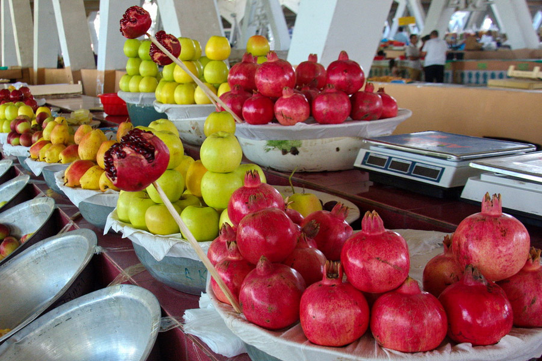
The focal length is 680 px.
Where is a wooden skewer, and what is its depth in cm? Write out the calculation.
Position in the image: (198, 249)
Edge pixels: (153, 182), (240, 311)
Span in the image = √((240 - 153)² + (311 - 182)²) = 156 px
Real span ≈ 20.3 cm
Distance from the camera = focal length × real span / span in the image = 680 × 20.3 / 156 = 88.5 cm
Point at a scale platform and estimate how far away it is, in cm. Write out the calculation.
Position in the image: (430, 160)
Edge pixels: (354, 165), (535, 149)
Span in the image = √((535 - 354)² + (165 - 149)²) = 182 px
Real span ≈ 36.3 cm
Distance from the camera = focal length × real span / span in the image = 680 × 36.3 / 182 = 135.6 cm
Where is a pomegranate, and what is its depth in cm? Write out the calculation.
Position in the image: (491, 241)
Edge pixels: (473, 214), (514, 274)
Span in the image = √((514 - 473)² + (274 - 214)²) = 73 px
Real span ≈ 8.9 cm
Distance from the camera = focal length × real span / span in the image = 680 × 8.9 / 73 = 82.9 cm
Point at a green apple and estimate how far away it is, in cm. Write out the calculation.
Position in the image: (221, 152)
Edge pixels: (199, 151), (242, 153)
Span in the image = √((242 - 199)² + (153 - 151)²) = 43 px
Real span ≈ 7.2 cm
Distance from the camera = focal length × real span / span in the image = 680 × 7.2 / 43 = 113.9 cm
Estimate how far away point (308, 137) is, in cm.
155.1
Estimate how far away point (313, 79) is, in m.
1.69
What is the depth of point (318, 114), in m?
1.53
